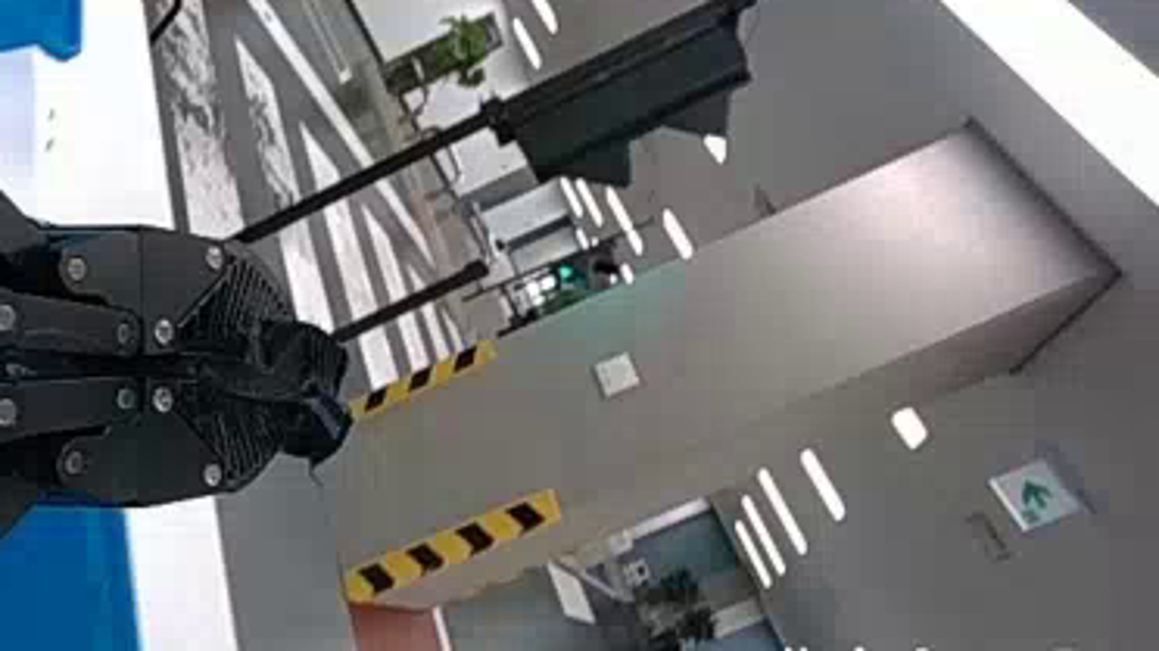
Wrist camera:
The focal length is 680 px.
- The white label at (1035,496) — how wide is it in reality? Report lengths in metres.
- I'd put it at 0.245 metres.
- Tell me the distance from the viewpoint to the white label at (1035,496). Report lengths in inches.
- The camera is 106.7 inches from the white label at (1035,496).
